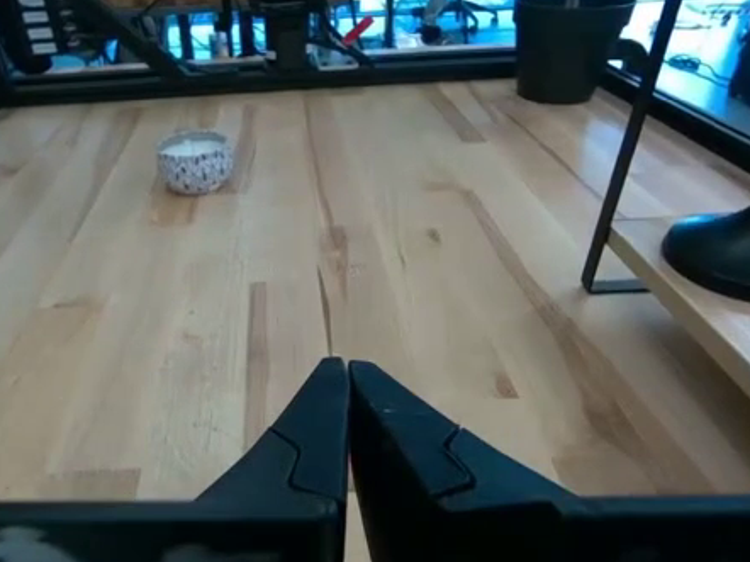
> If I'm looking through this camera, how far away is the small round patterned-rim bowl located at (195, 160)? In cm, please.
43.8 centimeters
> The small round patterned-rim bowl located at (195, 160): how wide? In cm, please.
6.0 centimeters
